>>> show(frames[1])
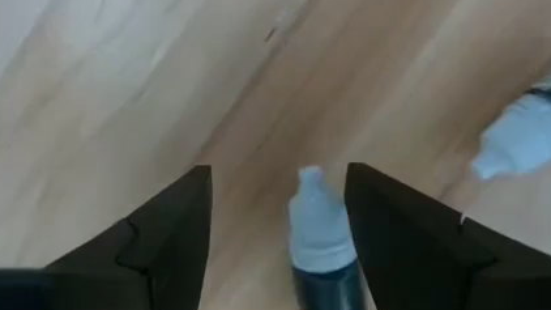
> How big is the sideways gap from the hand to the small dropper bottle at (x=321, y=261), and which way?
Right: 1.0 cm.
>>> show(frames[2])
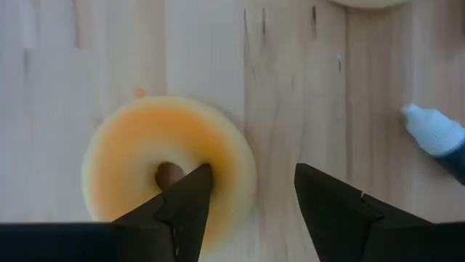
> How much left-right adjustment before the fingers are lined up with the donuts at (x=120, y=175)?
Left: 7.1 cm.
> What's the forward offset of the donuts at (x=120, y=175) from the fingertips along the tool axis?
~1.2 cm.
